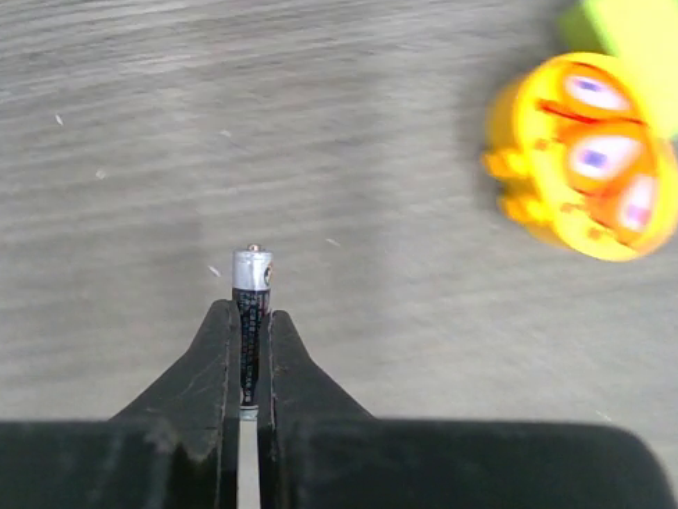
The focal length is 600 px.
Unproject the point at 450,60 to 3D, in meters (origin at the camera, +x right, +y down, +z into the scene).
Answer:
(0.038, -0.068, 0.215)

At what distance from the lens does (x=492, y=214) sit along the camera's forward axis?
0.22 meters

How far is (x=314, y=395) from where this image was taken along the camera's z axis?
0.299 ft

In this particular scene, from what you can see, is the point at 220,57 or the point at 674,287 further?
the point at 674,287

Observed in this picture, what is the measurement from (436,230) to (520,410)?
74mm

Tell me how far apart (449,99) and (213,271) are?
0.10 m

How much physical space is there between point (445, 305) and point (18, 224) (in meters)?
0.16

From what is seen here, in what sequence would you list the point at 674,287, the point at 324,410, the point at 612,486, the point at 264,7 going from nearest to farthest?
the point at 612,486 → the point at 324,410 → the point at 264,7 → the point at 674,287

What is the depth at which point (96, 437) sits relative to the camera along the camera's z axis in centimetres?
3.3

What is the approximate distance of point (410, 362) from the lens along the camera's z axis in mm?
226

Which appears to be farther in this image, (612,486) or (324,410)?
(324,410)

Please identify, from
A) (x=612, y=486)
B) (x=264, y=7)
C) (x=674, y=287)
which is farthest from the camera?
(x=674, y=287)

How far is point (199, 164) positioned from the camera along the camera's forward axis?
212 mm

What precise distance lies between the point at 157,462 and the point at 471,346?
0.20 metres

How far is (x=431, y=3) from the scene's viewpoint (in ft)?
0.70

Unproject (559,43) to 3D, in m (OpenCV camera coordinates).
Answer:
(0.075, -0.073, 0.217)

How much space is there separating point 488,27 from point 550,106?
0.150ft

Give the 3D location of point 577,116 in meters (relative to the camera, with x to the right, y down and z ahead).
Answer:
(0.070, -0.041, 0.188)

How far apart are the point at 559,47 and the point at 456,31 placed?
0.118ft

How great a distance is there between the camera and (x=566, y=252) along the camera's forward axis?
0.23 metres

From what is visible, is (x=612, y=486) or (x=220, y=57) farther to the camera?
(x=220, y=57)

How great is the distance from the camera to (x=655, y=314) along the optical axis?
0.757 feet

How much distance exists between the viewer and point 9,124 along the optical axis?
0.20 metres
